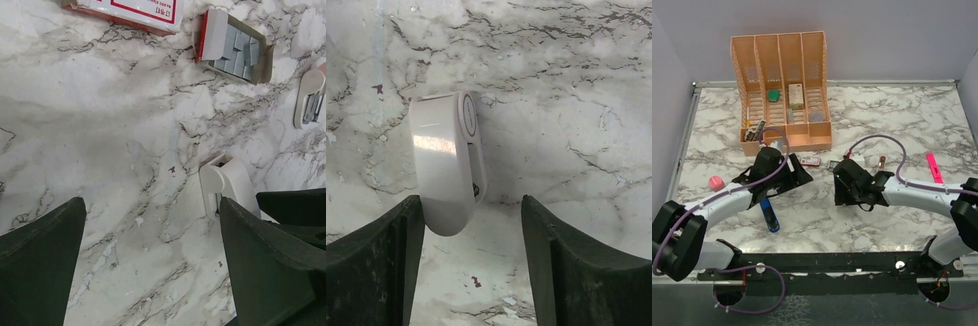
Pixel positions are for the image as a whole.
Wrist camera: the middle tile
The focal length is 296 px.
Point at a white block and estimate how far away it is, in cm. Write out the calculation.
Location: (446, 170)
Endpoints: (440, 94), (459, 232)
Span in pixels = sqrt((459 - 440)**2 + (232 - 94)**2) = 139 px
Actual span ~ 6.3 cm
Depth = focal length * actual span / span in pixels = 296 * 6.3 / 139 = 13.4 cm
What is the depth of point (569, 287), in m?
0.066
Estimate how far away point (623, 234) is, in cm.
16.6
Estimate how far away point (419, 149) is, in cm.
12.7
